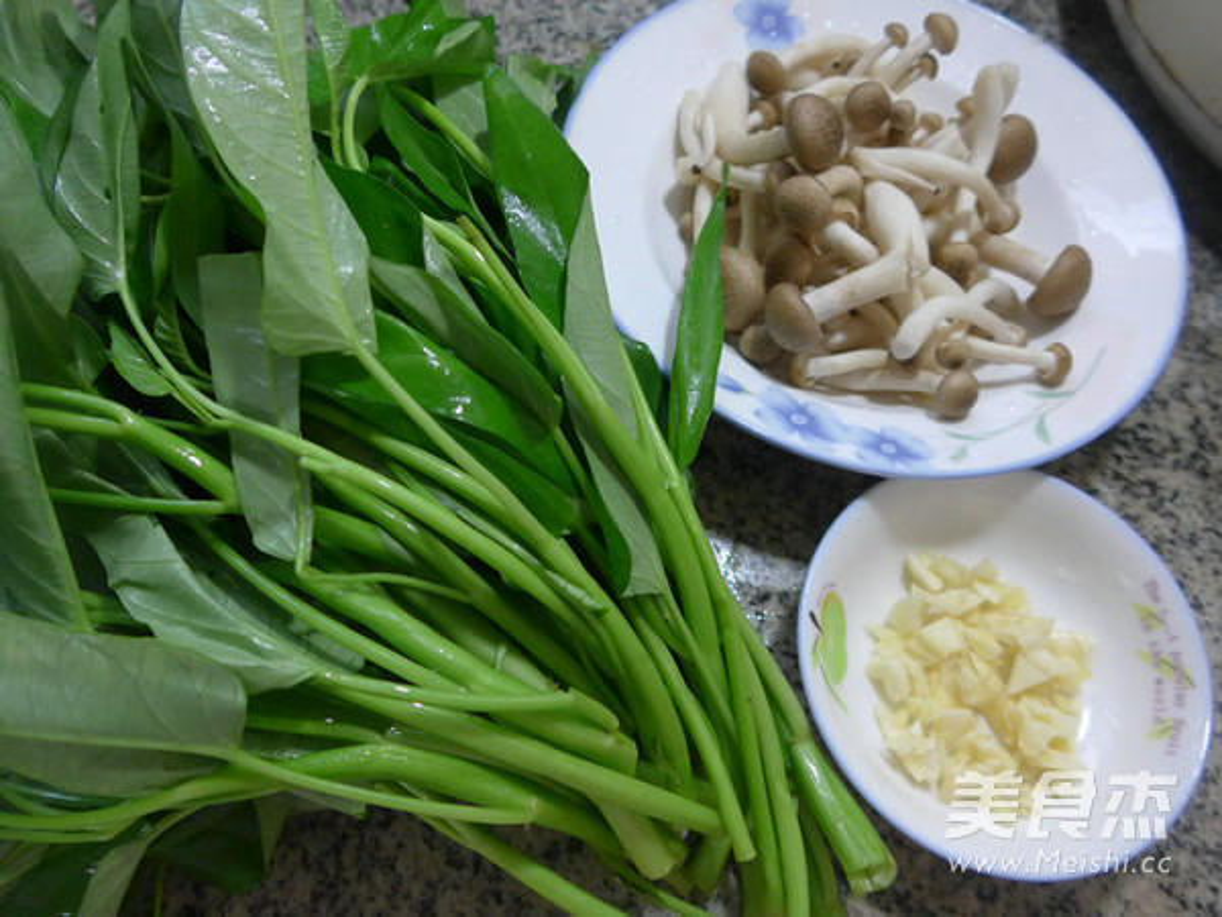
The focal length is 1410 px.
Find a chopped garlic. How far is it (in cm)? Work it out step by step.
Location: (974, 679)
Edge pixels: (905, 559), (1037, 781)
Span in the image = √((1037 - 905)² + (781 - 559)²) = 258 px
Real span ≈ 6.5 cm
Distance from the camera = focal length · real span / span in the image = 1410 · 6.5 / 258 = 35.5 cm
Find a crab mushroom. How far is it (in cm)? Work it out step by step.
Location: (937, 174)
Edge pixels: (854, 147), (1017, 210)
Span in the image = √((1017 - 854)² + (210 - 147)²) = 175 px
Real span ≈ 5.0 cm
Distance from the camera = focal length · real span / span in the image = 1410 · 5.0 / 175 = 40.3 cm
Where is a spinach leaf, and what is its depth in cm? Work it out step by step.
Location: (618, 396)
Edge pixels: (585, 200), (638, 591)
Span in the image = √((638 - 585)² + (591 - 200)²) = 395 px
Real span ≈ 9.1 cm
Distance from the camera = focal length · real span / span in the image = 1410 · 9.1 / 395 = 32.5 cm
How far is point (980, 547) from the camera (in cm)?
38.5
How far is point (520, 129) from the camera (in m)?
0.330
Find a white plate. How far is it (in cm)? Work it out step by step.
Location: (1060, 589)
Edge pixels: (856, 504), (1182, 805)
Span in the image = √((1182 - 856)² + (805 - 504)²) = 444 px
Real span ≈ 11.5 cm
Distance from the camera = focal length · real span / span in the image = 1410 · 11.5 / 444 = 36.5 cm
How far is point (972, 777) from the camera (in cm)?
34.5
